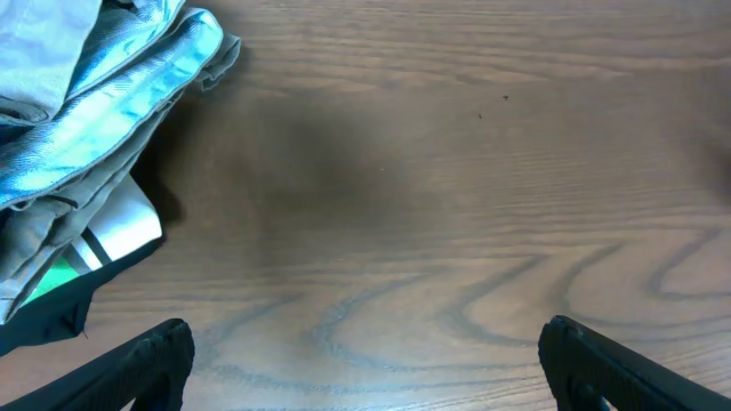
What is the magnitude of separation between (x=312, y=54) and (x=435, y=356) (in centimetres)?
29.7

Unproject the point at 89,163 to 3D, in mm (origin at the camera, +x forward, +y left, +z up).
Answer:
(174, 132, 20)

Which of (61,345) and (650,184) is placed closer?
(61,345)

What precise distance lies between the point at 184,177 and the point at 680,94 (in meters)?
0.519

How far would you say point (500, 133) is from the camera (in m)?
0.363

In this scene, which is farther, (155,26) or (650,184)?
(650,184)

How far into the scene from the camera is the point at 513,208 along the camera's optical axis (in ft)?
1.121

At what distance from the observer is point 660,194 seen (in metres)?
0.366

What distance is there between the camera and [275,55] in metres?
0.356

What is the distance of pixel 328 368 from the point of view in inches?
11.19

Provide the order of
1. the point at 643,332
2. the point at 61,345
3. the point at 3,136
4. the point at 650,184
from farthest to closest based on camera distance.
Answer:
the point at 650,184 > the point at 643,332 > the point at 61,345 > the point at 3,136

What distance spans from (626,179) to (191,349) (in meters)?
0.411

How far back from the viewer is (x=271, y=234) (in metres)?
0.307

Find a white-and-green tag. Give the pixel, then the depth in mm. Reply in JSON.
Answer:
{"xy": [113, 232], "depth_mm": 235}

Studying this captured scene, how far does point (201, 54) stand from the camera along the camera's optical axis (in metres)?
0.241

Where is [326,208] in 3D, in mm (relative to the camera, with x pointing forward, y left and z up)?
(319, 36, -2)

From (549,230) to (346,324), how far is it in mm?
204

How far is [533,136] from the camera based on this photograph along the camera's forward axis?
1.203 ft
